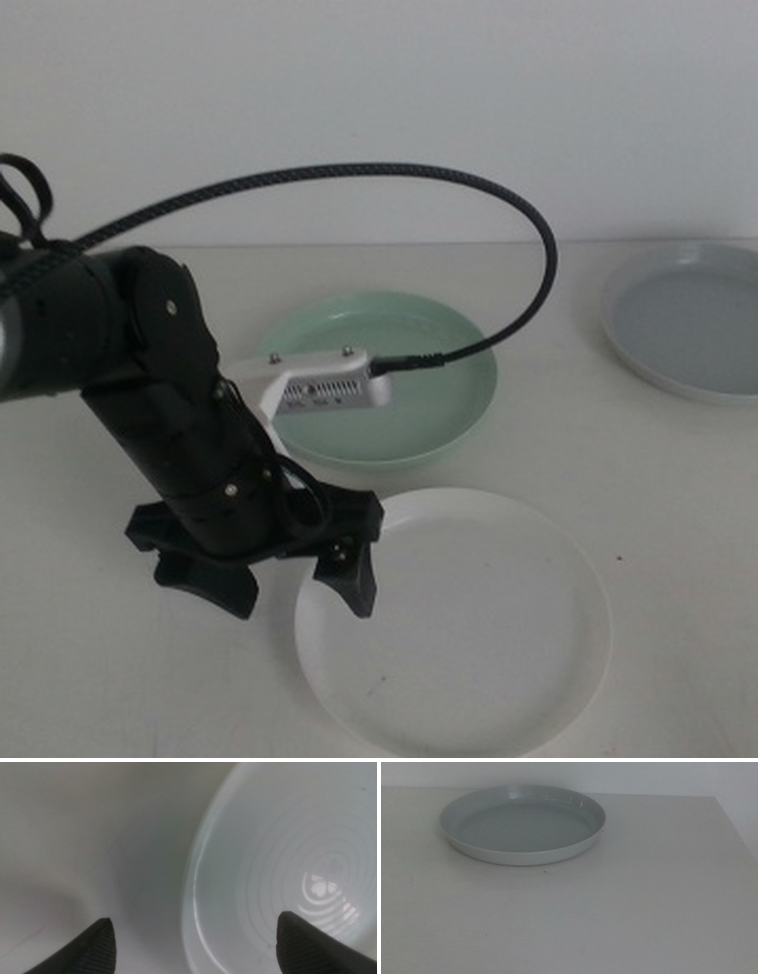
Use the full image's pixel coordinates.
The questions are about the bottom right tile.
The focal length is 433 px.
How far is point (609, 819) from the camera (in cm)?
55.1
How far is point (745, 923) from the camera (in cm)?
38.5
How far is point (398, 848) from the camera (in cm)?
46.5
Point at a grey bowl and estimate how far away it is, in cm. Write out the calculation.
Location: (524, 822)
Edges: (439, 825), (604, 825)
Size in pixels = 604 - 439 = 165 px
Physical size ≈ 18.3 cm
Distance from the camera = focal length * physical size / size in pixels = 433 * 18.3 / 165 = 48.0 cm
